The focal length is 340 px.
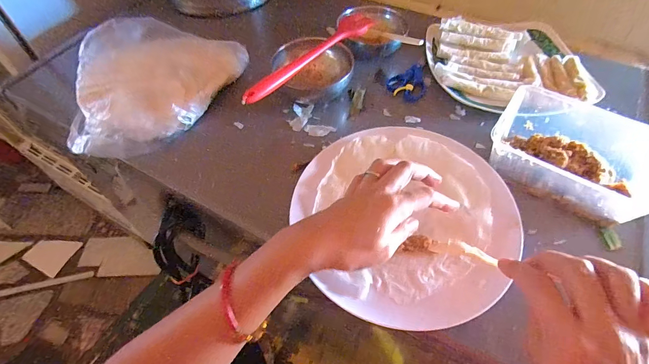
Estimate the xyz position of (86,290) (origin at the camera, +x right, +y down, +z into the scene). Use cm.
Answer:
(-84.8, 38.6, 121.7)

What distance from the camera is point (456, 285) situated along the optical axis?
338mm

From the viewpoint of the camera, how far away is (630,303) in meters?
0.219

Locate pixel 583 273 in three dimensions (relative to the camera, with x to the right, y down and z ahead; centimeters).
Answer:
(17.2, 6.1, 22.8)

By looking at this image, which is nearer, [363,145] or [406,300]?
[406,300]

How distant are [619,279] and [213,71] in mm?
510

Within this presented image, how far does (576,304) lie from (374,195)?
0.515 ft

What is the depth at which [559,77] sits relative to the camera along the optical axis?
0.494 m

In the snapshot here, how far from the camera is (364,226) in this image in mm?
275

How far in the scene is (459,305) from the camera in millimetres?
323

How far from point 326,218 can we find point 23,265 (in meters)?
1.455

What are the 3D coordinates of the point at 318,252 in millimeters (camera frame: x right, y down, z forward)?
(-5, 56, 273)

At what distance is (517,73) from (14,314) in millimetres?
1579

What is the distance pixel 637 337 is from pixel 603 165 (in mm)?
243

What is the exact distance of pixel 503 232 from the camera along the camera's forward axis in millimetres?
362

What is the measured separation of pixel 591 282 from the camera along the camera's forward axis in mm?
225

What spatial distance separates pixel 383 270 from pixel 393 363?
0.784 meters

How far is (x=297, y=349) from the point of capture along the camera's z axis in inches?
40.54

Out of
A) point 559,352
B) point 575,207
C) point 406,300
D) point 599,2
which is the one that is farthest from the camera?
point 599,2

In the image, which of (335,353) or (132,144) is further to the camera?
(335,353)

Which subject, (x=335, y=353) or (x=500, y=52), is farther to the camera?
(x=335, y=353)

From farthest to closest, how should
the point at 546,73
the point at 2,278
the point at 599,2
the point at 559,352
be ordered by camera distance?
1. the point at 2,278
2. the point at 599,2
3. the point at 546,73
4. the point at 559,352

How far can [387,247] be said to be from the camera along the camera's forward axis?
0.926ft
